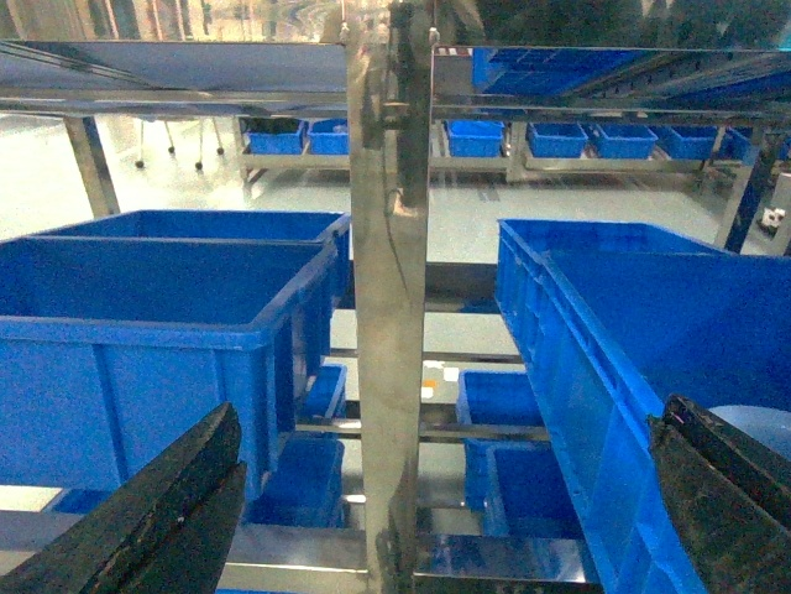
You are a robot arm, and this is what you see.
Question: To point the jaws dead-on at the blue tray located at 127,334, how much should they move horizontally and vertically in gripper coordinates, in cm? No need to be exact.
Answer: Left: 22 centimeters / down: 15 centimeters.

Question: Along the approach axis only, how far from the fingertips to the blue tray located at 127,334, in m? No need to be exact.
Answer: 0.25 meters.

